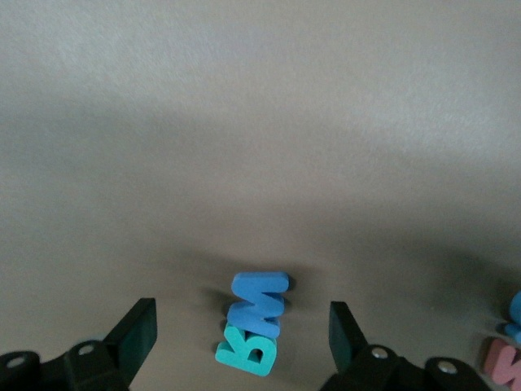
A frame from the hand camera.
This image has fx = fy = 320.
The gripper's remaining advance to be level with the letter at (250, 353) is 23 mm.
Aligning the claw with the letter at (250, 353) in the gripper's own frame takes 3 mm right and 34 mm down.
